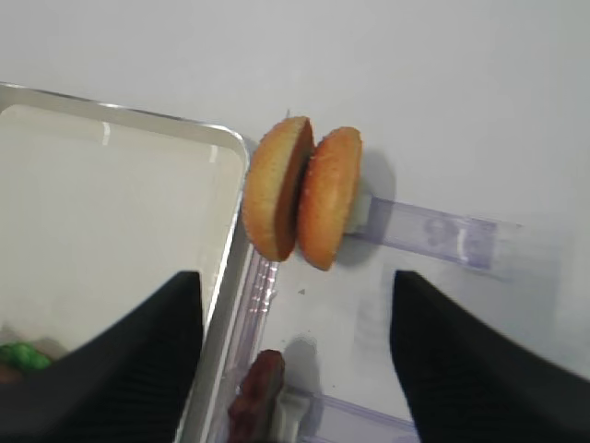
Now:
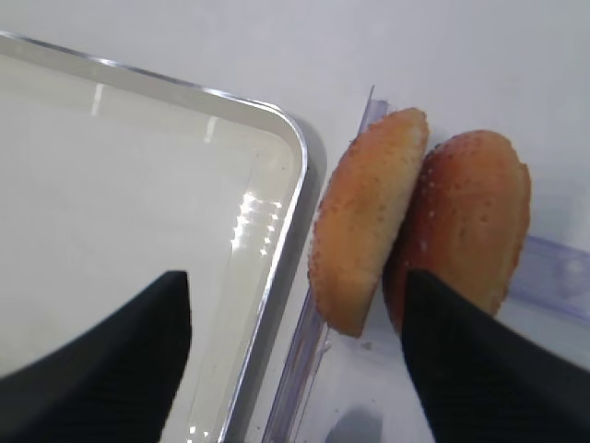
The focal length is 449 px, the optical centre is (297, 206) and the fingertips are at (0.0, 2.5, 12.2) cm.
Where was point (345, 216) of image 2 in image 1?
[255, 172]
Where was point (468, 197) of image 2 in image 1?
[327, 159]
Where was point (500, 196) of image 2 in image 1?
[343, 156]
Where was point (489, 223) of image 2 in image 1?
[337, 171]
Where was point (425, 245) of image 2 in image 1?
[307, 191]
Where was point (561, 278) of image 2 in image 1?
[430, 232]
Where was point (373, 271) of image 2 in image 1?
[272, 201]
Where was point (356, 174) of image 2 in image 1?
[261, 149]
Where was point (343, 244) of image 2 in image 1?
[254, 187]
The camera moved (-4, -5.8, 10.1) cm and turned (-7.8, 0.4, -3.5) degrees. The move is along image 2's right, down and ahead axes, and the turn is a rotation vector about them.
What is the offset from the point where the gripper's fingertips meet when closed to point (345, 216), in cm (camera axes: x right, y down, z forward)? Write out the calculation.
Same point in image 1: (255, 172)
Lens distortion: small
Corrected for the turn = (255, 172) rotated by (7.8, -0.4, 3.5) degrees = (255, 107)
Shift in y = 107 - 216 = -109 px
Pixels from centre = 107 - 206 = -99 px
Depth = (focal length * move down - pixels from centre * move ahead) / shift = (449 * (-5.8) - (-99) * 10.1) / (-109) = (-2604.2 - (-999.9)) / (-109) = -1604.3 / (-109) = 14.7 cm
Right of the camera = (x - centre x) * depth / focal length = (345 - 297) * 14.7 / 449 = 1.6 cm
Down from the camera = (y - centre y) * depth / focal length = (216 - 206) * 14.7 / 449 = 0.3 cm
From the fingertips = (right, down, depth) - fingertips = (1.6, 0.3, 14.7) - (0.0, 2.5, 12.2) = (1.6, -2.2, 2.5) cm
Between the fingers? no
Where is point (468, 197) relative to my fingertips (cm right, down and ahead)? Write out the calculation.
Same point in image 1: (327, 159)
Lens distortion: small
Corrected for the turn = (327, 159) rotated by (7.8, -0.4, 3.5) degrees = (329, 98)
Shift in x = 329 - 468 = -139 px
Pixels from centre = 329 - 297 = 32 px
Depth = (focal length * move right - pixels from centre * move ahead) / shift = (449 * (-4) - 32 * 10.1) / (-139) = (-1796 - 323.2) / (-139) = -2119.2 / (-139) = 15.2 cm
Right of the camera = (x - centre x) * depth / focal length = (468 - 297) * 15.2 / 449 = 5.8 cm
Down from the camera = (y - centre y) * depth / focal length = (197 - 206) * 15.2 / 449 = -0.3 cm
From the fingertips = (right, down, depth) - fingertips = (5.8, -0.3, 15.2) - (0.0, 2.5, 12.2) = (5.8, -2.8, 3.0) cm
Between the fingers? no
